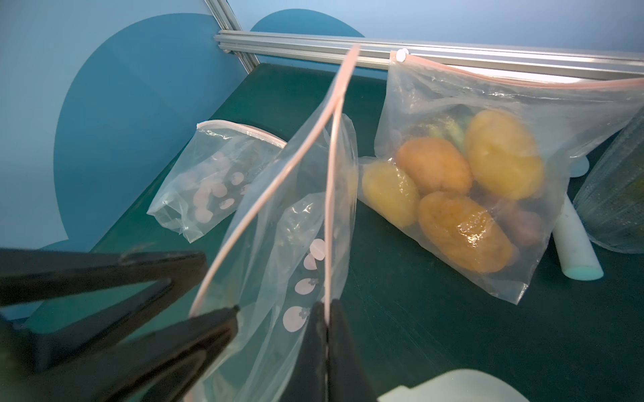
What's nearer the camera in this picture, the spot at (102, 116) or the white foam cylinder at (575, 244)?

The white foam cylinder at (575, 244), it seems.

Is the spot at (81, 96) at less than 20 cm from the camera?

no

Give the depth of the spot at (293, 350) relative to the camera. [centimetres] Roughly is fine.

Around 25 cm.

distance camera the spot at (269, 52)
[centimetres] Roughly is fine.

The spot at (269, 52) sits about 50 cm away.

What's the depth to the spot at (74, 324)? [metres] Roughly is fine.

0.09 m.

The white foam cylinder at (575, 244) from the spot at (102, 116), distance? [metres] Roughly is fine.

Roughly 0.73 m in a straight line.

